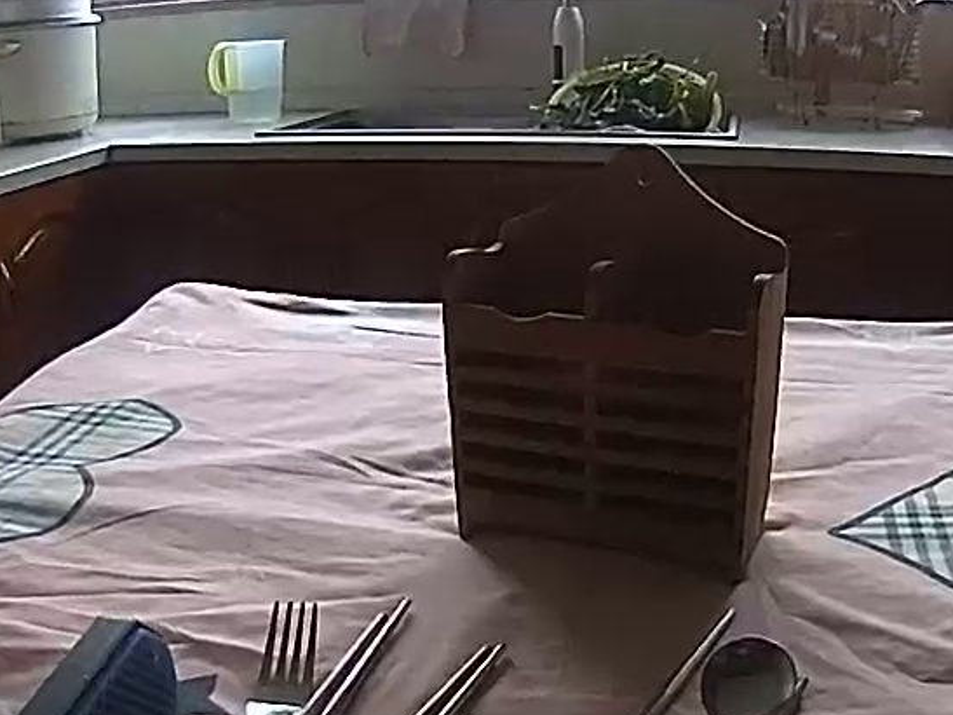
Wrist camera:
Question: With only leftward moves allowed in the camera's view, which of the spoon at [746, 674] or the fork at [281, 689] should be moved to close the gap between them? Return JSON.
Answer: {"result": "the spoon"}

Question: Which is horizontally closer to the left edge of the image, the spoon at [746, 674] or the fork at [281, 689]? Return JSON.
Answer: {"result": "the fork"}

